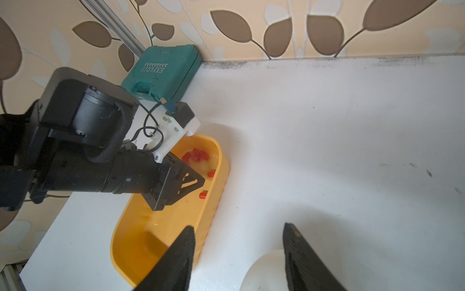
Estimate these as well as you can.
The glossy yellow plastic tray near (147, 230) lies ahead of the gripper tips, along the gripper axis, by 16.5cm.
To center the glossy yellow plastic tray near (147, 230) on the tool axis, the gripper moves 18.9cm left and 22.1cm down.
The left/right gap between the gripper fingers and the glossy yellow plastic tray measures 18.9cm left.
